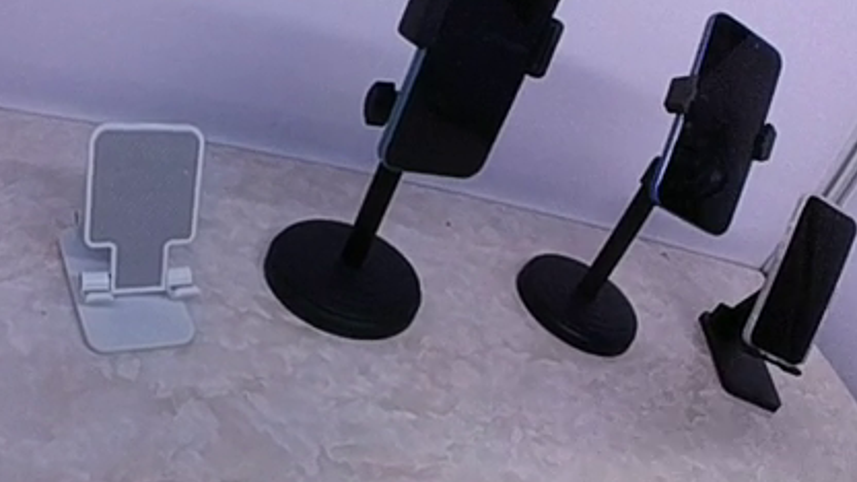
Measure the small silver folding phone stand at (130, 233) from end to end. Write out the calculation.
Actual size ≈ 12.5 cm
Opposite edges: (126, 352), (134, 127)
Size in pixels = sqrt((134 - 126)^2 + (352 - 127)^2) = 225 px
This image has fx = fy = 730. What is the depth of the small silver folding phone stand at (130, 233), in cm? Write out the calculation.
Distance from the camera = focal length * actual size / size in pixels = 730 * 12.5 / 225 = 40.6 cm
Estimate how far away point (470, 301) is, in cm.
55.3
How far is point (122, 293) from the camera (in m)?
0.40
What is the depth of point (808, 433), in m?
0.58
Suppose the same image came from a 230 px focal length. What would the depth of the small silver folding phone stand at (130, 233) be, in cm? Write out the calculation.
Distance from the camera = focal length * actual size / size in pixels = 230 * 12.5 / 225 = 12.8 cm
